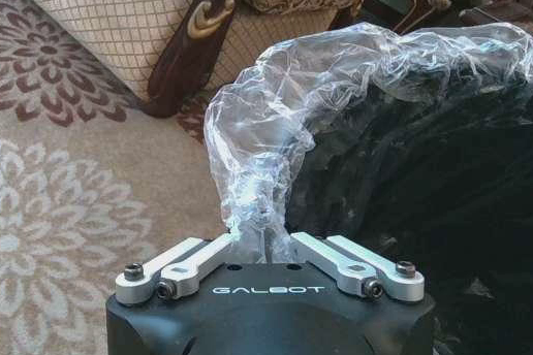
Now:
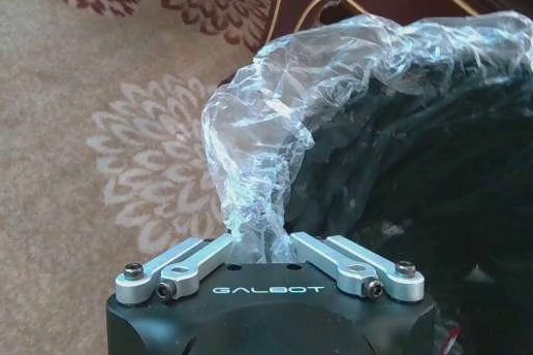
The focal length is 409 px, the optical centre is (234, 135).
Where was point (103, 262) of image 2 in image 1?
out of view
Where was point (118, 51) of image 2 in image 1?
hidden
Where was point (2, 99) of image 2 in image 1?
[163, 236]
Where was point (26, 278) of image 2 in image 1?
out of view
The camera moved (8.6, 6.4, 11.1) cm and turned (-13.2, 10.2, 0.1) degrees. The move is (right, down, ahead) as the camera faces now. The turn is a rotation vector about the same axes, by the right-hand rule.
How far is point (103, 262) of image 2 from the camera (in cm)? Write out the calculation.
Match in image 1: out of view, so can't triangulate
Depth ≈ 50.8 cm
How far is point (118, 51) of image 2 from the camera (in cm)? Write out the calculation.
Match in image 1: hidden, so can't triangulate
Depth ≈ 76.4 cm
